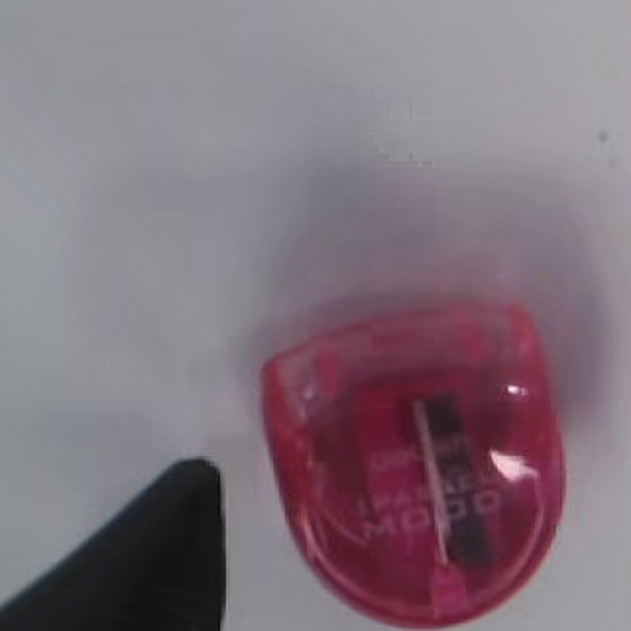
what is distance of the pink pencil sharpener at (409, 482) to the camera
Give it in metres.
approx. 0.119 m
What is the lateral distance, with direction, from the gripper tips to the pink pencil sharpener at (409, 482), in metres?
left 0.006 m
Quick one: in the hand's frame, is the pink pencil sharpener at (409, 482) up or down from the tool line, and how far, in metres?
up 0.006 m
